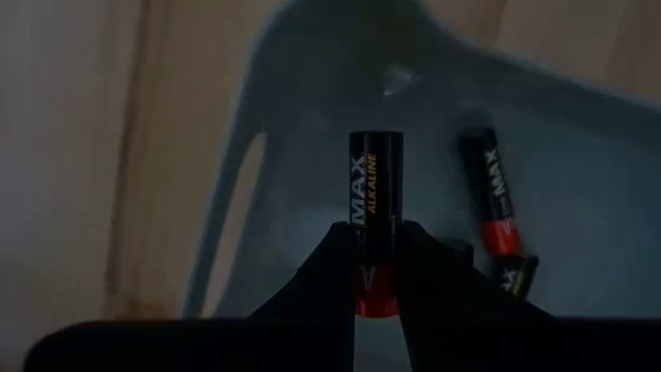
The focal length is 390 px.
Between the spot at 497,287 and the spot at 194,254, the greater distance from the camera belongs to the spot at 194,254.
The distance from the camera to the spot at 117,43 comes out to 16.4 centimeters.
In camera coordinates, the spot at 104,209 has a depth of 18.0 centimeters.
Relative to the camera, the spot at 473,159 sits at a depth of 15.8 centimeters.
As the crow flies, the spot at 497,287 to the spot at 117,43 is 17.2 centimeters.
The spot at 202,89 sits 16.7 centimeters from the camera.
